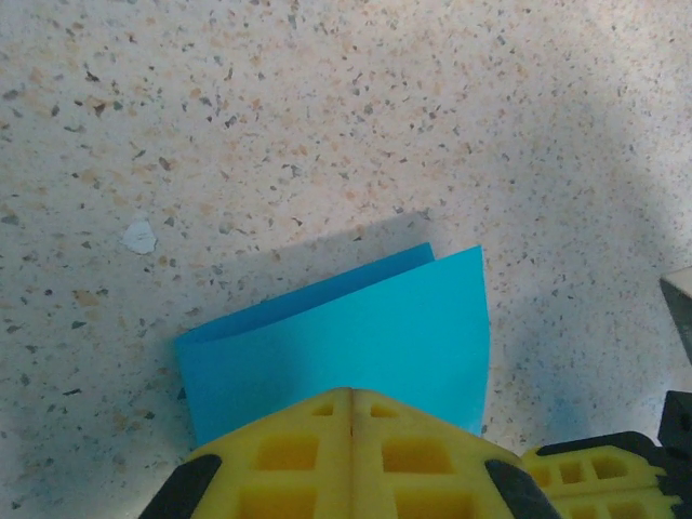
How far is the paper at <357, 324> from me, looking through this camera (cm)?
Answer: 12.6 centimetres
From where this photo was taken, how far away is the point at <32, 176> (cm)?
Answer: 9.3 centimetres
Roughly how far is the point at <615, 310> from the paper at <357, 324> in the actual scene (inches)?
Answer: 6.4 inches
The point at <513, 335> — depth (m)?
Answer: 0.172 metres
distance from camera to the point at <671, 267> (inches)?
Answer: 9.9 inches
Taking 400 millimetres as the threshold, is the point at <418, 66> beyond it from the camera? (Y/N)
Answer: N
